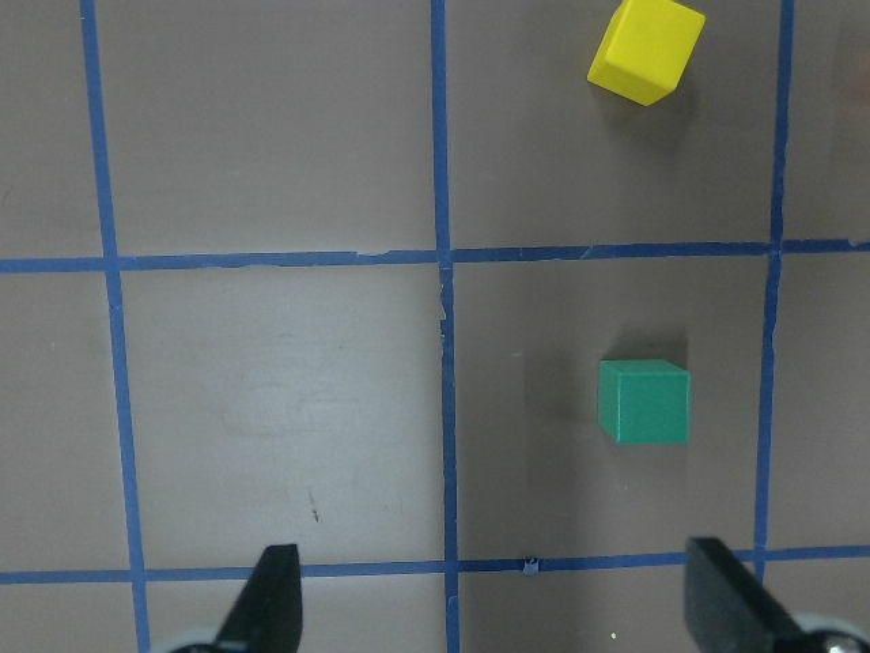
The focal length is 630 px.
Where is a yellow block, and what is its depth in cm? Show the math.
Position in the image: (645, 51)
Edge pixels: (606, 30), (686, 65)
Apparent size = sqrt((686 - 606)**2 + (65 - 30)**2) = 87 px
Physical size ~ 5.4 cm
Depth = focal length * physical size / apparent size = 630 * 5.4 / 87 = 39.1 cm
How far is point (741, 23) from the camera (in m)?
0.44
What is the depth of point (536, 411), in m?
0.47
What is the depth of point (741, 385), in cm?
47.2
